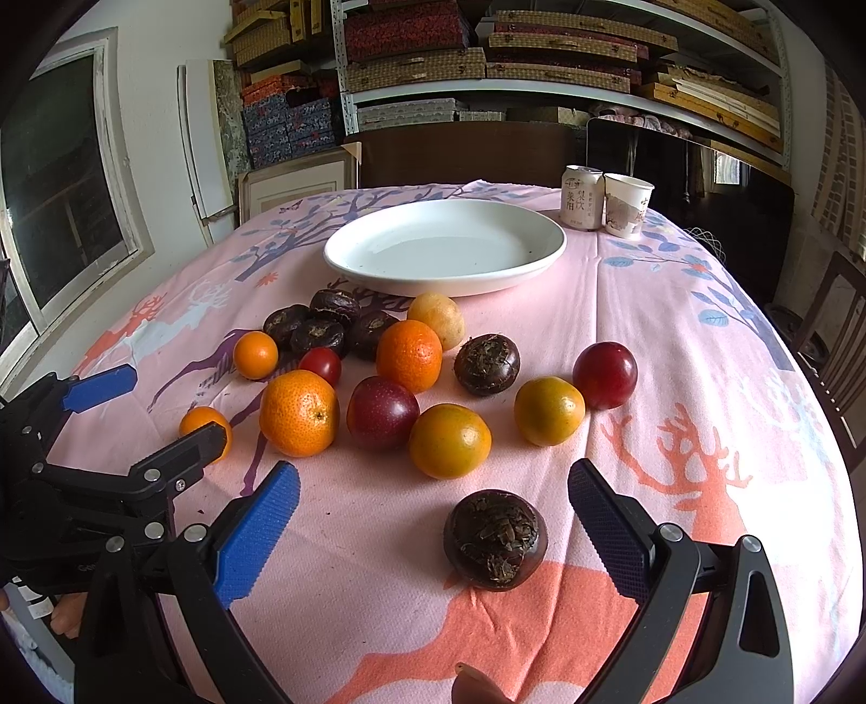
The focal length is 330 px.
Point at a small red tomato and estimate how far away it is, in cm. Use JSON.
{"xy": [320, 360], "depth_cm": 20.5}
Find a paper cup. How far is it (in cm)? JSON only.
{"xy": [627, 196], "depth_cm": 34.3}
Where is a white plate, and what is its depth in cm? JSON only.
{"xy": [461, 245], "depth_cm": 36.4}
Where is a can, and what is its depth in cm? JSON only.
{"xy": [582, 206], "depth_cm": 39.2}
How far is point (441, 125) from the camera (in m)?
0.998
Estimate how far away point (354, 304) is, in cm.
24.9
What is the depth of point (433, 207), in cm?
42.3
